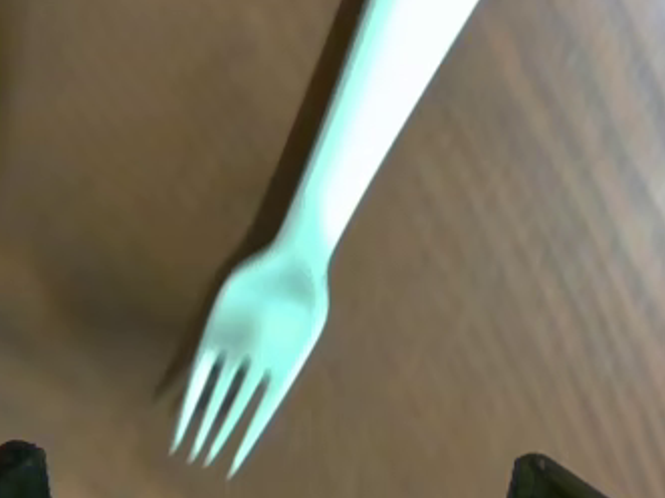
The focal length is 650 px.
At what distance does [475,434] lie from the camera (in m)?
0.168

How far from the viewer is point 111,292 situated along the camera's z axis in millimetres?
159

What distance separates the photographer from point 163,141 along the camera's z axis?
14.4 cm

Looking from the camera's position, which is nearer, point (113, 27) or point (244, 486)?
point (113, 27)

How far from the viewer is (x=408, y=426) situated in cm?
16.8

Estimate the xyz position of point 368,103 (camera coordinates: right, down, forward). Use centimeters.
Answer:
(0.7, -3.0, 13.6)

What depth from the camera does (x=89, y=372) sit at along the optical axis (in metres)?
0.168

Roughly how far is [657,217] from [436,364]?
0.191 feet

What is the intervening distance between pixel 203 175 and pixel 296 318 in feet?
0.133

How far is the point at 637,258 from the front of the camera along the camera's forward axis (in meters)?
0.149

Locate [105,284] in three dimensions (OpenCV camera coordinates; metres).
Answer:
(-0.057, 0.009, 0.158)

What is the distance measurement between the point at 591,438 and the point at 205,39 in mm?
132

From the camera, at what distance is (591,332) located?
0.156 metres

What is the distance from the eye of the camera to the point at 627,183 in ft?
0.469

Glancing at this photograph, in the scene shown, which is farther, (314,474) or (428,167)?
(314,474)

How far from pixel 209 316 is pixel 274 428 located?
0.036 m

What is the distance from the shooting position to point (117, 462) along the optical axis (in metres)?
0.178

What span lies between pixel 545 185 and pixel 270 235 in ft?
0.200

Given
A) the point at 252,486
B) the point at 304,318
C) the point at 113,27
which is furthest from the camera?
the point at 252,486

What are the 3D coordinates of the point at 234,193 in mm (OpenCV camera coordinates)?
(-23, -13, 148)

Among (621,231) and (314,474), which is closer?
(621,231)

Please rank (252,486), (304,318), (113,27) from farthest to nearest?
(252,486) > (304,318) > (113,27)
